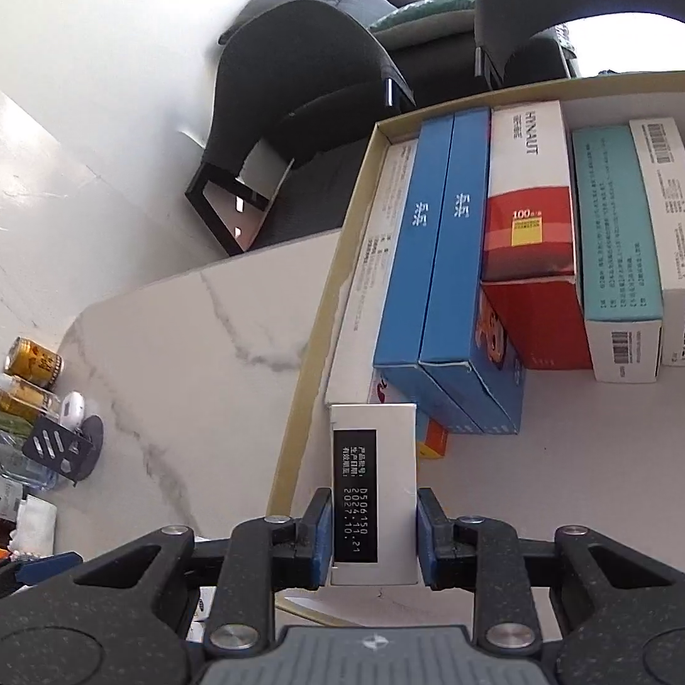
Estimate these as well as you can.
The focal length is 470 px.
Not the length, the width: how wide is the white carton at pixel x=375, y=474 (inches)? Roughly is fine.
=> It measures about 1 inch.
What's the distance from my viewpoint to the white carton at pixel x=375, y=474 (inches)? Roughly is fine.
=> It's 5 inches away.
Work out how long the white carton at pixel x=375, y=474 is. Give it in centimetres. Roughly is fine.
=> About 5 centimetres, I think.
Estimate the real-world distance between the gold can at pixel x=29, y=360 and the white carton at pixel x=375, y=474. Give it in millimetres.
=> About 730 millimetres apart.
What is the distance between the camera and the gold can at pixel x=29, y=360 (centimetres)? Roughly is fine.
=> Estimated at 61 centimetres.
